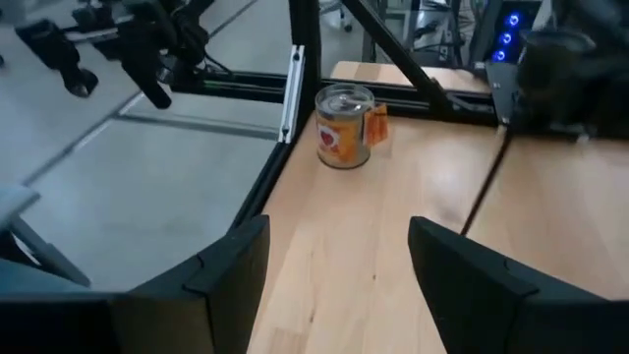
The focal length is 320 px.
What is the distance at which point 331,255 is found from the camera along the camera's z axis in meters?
0.345

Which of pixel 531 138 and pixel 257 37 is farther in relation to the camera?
pixel 257 37

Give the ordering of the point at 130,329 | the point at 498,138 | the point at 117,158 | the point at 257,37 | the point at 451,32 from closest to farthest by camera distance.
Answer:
the point at 130,329 < the point at 498,138 < the point at 117,158 < the point at 451,32 < the point at 257,37

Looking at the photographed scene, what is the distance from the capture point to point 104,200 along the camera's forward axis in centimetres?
152.1

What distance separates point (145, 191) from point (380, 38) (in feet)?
4.766

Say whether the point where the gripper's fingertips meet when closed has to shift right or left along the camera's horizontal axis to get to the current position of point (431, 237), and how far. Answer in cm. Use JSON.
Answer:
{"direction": "right", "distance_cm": 2.2}

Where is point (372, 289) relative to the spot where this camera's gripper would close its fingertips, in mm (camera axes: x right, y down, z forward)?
(48, 94, 205)

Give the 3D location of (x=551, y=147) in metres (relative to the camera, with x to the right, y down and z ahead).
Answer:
(0.338, -0.040, 0.448)

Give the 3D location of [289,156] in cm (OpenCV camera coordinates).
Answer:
(-3.5, -2.8, 46.9)

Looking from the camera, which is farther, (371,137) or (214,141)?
(214,141)

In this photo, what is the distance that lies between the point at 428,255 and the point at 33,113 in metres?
2.848

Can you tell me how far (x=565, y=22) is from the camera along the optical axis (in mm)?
380

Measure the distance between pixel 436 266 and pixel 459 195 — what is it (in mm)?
343

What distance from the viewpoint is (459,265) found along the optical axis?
7.5 centimetres

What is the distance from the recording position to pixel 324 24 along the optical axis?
10.020 ft

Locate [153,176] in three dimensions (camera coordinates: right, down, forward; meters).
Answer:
(-0.814, 0.003, 1.623)

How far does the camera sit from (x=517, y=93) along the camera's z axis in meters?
0.503

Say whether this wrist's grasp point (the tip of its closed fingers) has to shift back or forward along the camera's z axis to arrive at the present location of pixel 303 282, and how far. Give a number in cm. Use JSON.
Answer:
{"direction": "forward", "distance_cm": 21.4}

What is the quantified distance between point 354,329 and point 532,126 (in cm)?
39.2

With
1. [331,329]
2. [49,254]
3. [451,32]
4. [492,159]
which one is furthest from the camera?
[451,32]

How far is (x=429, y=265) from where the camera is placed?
9.0 centimetres

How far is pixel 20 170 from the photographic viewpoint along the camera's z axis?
1.714m

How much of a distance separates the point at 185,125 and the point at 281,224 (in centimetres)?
176.8

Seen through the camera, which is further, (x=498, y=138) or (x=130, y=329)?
(x=498, y=138)

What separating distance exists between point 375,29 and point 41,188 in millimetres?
1886

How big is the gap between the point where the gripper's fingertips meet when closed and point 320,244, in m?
0.253

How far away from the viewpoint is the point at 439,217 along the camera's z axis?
373 millimetres
